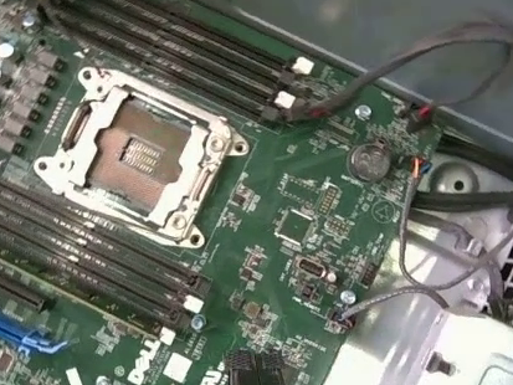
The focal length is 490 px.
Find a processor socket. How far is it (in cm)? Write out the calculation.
Location: (139, 158)
Opposite edges: (69, 123), (209, 188)
Apparent size = sqrt((209 - 69)^2 + (188 - 123)^2) = 154 px
Actual size: about 8.4 cm
Distance = focal length * actual size / apparent size = 490 * 8.4 / 154 = 26.7 cm
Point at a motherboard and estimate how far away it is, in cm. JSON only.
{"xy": [87, 211], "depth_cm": 26.8}
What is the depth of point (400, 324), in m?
0.266
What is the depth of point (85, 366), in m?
0.268
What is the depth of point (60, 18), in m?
0.271
